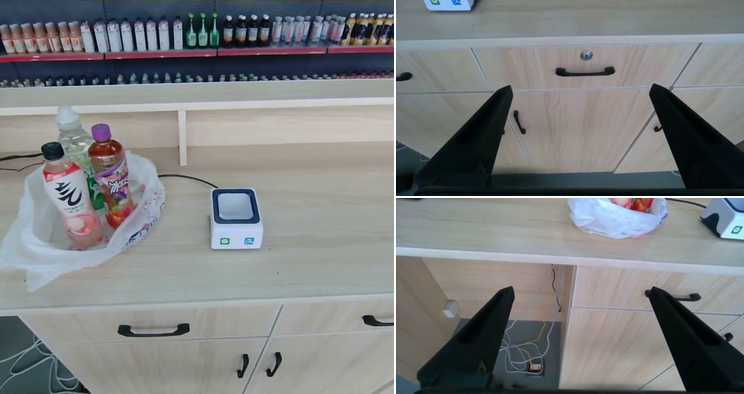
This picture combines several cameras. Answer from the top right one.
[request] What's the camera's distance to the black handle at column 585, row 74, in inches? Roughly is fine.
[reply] It's 15 in away.
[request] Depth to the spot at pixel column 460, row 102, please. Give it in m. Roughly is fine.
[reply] Approximately 0.46 m.
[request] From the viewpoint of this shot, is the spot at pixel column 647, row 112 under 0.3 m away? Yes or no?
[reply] No.
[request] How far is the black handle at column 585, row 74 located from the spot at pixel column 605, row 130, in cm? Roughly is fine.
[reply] That's roughly 34 cm.
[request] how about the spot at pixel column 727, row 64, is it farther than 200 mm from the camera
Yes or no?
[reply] Yes.
